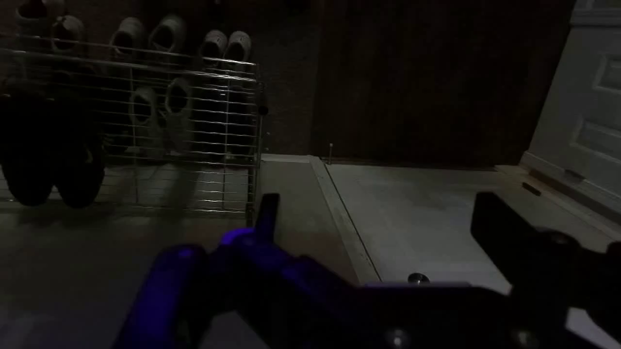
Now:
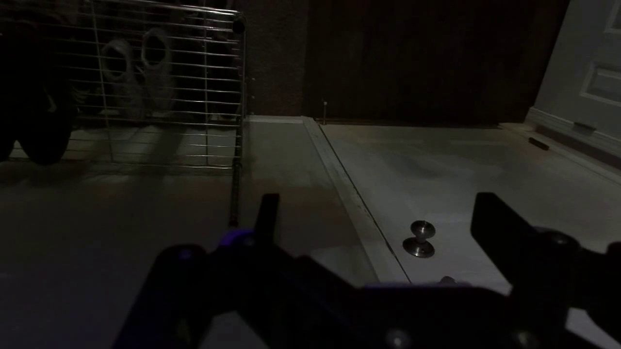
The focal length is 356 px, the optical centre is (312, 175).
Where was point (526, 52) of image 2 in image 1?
[520, 101]
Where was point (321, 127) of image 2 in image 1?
[326, 167]
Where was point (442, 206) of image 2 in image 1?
[437, 255]
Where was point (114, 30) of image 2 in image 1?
[141, 80]
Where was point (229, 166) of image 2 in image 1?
[242, 211]
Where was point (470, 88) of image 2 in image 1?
[467, 133]
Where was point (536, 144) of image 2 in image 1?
[529, 189]
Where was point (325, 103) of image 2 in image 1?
[331, 144]
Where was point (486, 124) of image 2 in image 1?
[482, 166]
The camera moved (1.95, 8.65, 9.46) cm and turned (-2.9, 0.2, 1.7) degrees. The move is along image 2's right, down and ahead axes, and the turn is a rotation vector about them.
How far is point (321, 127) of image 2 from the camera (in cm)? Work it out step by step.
Same point in image 1: (326, 167)
Lens distortion: small
Without the rotation = (326, 167) rotated by (2.9, -0.2, -1.7) degrees = (324, 149)
Disparity in y = 149 − 127 = 22 px
Pixels from centre = 149 − 175 = -26 px
Depth = (focal length × move down − pixels from centre × move ahead) ÷ disparity = (356 × 8.65 − (-26) × 9.46) ÷ 22 = (3079.4 − (-245.96)) ÷ 22 = 3325.36 ÷ 22 = 151.2 cm
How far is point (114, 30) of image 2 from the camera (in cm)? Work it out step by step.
Same point in image 1: (141, 80)
Lens distortion: small
Without the rotation = (141, 80) rotated by (2.9, -0.2, -1.7) degrees = (134, 65)
Disparity in y = 65 − 30 = 35 px
Pixels from centre = 65 − 175 = -110 px
Depth = (focal length × move down − pixels from centre × move ahead) ÷ disparity = (356 × 8.65 − (-110) × 9.46) ÷ 35 = (3079.4 − (-1040.6)) ÷ 35 = 4120 ÷ 35 = 117.7 cm
